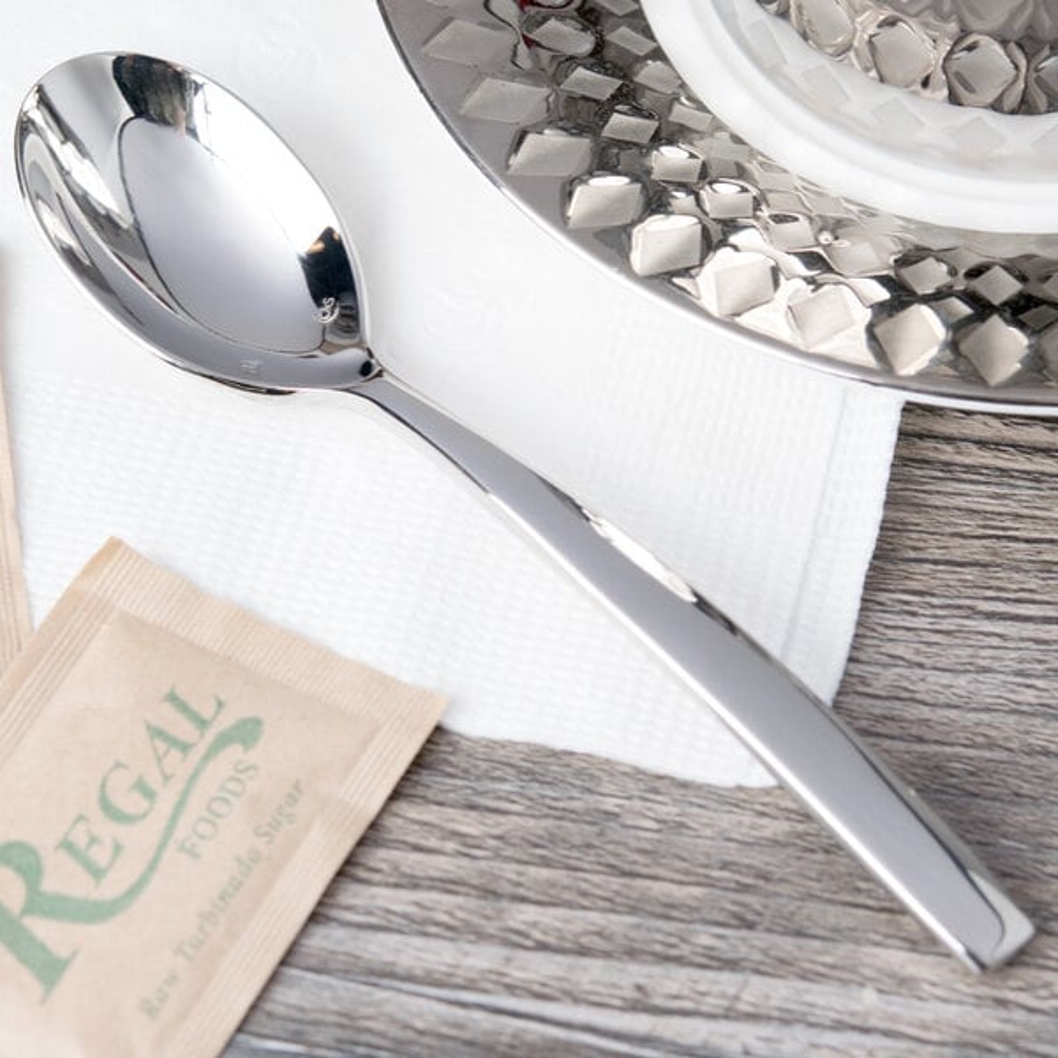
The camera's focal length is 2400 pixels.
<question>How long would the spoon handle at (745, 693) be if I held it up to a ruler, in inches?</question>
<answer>3.6 in</answer>
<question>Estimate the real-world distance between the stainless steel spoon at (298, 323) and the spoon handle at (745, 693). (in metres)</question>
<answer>0.077 m</answer>
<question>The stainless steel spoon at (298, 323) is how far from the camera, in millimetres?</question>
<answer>297 mm</answer>
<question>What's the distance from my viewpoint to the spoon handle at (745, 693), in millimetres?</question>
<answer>259 mm</answer>
